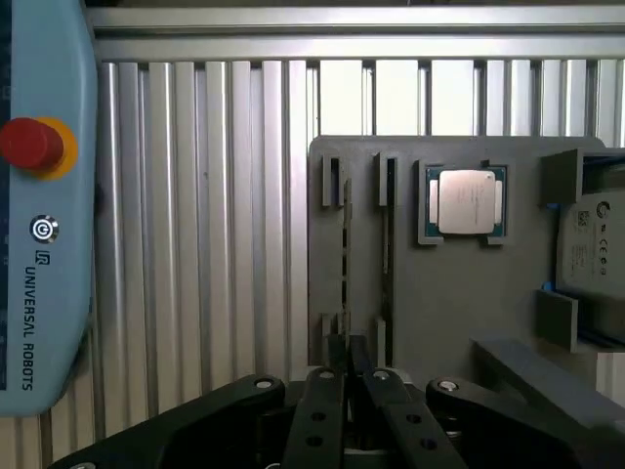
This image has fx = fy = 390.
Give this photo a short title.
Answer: Gripper above a computer parts fixture
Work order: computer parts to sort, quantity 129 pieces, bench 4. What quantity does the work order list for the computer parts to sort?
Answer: The work order lists 129 pieces.
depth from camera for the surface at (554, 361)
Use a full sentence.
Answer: Judging by eye, the surface at (554, 361) is 10.7 in from the camera.
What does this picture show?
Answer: A black robot gripper reaches over a grey fixture holding computer parts, on a ribbed metal table with a blue Universal Robots control unit at the left.
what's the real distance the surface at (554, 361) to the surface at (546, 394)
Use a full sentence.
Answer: Going straight from the surface at (554, 361) to the surface at (546, 394) covers 4.1 in.
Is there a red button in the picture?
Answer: Yes, there is.
